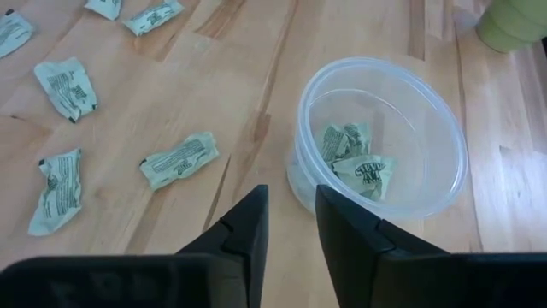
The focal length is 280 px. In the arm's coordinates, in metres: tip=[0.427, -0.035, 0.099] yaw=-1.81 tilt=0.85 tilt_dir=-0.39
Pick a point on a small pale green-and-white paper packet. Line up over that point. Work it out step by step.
Small pale green-and-white paper packet: pixel (60, 205)
Spot straight below the gripper: (262, 244)
Offset right in the picture ≈ -0.136 m
Offset up in the picture ≈ 0.019 m
Picture right, in the arm's axes = (cos(yaw), sin(yaw)) = (cos(-1.81), sin(-1.81)) = (-0.237, -0.972)
Picture up, in the arm's axes = (-sin(yaw), cos(yaw)) = (0.972, -0.237)
Move = offset right × picture right + offset up × picture up = -0.136 × (-0.237, -0.972) + 0.019 × (0.972, -0.237) = (0.051, 0.128) m
Goal = tip + move = (0.427, -0.035) + (0.051, 0.128) = (0.478, 0.093) m
Distance to move = √(0.051² + 0.128²) = 0.138 m
Already lined up (within 0.02 m)? 0.138 ≥ 0.02, so no
